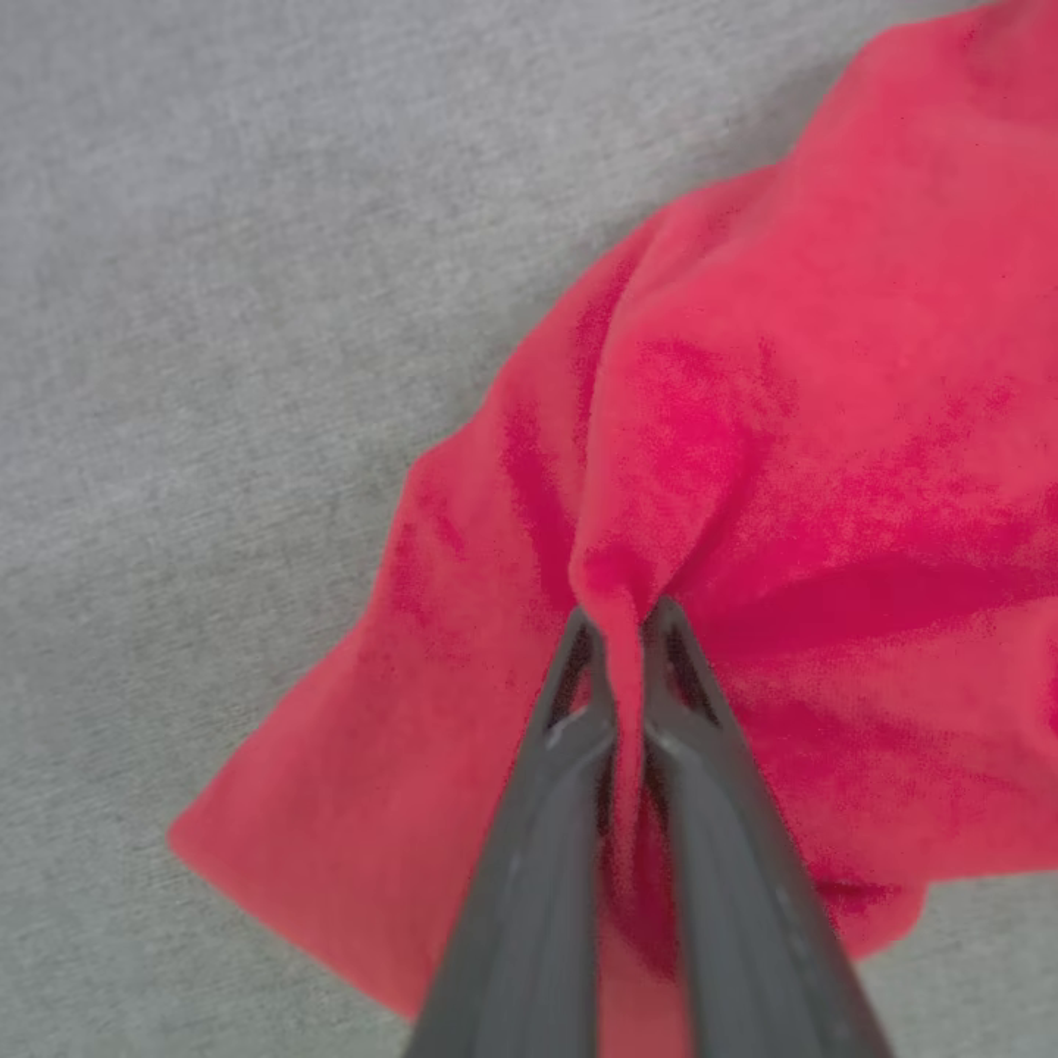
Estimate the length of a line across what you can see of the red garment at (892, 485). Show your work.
Real size ≈ 14.3 cm
Edge pixels: (786, 160), (1019, 870)
Size in pixels = √((1019 - 786)² + (870 - 160)²) = 747 px
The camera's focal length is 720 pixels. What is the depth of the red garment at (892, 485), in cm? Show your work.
Depth = focal length · real size / size in pixels = 720 · 14.3 / 747 = 13.8 cm
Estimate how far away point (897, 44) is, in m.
0.143
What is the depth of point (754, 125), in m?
0.154
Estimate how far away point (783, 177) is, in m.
0.140
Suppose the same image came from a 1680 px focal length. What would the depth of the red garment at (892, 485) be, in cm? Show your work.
Depth = focal length · real size / size in pixels = 1680 · 14.3 / 747 = 32.2 cm
